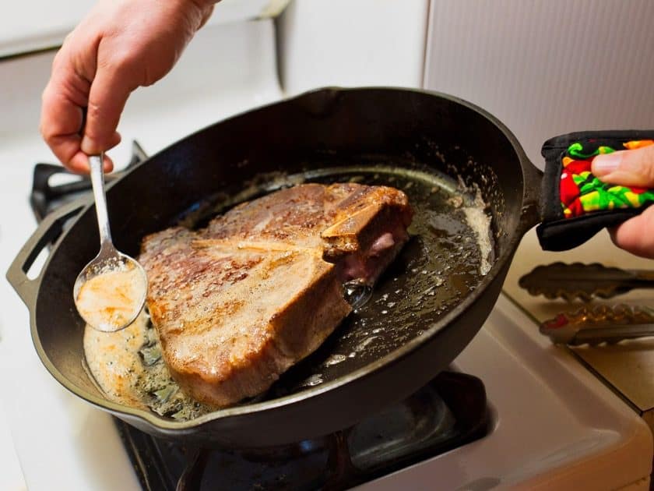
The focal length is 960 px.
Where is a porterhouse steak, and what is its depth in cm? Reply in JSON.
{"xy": [265, 281], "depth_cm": 53.4}
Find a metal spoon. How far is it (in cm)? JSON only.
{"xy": [109, 273], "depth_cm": 56.4}
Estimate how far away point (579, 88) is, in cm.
64.6
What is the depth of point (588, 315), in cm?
55.3
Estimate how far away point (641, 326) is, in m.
0.544
